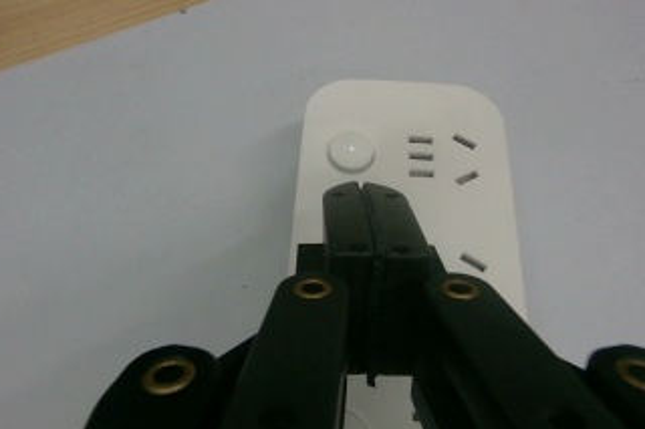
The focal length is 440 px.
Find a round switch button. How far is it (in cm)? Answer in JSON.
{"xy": [351, 152], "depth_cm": 14.3}
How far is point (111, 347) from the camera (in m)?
0.15
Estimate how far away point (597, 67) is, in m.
0.20
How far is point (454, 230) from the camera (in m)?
0.13
